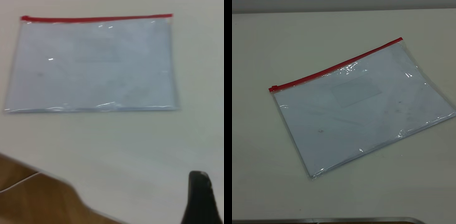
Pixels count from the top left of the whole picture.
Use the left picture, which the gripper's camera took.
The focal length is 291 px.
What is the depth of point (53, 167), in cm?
48.3
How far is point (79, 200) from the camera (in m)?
0.47
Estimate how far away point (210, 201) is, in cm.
10.0
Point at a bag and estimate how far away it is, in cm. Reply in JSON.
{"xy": [94, 61], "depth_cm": 59.7}
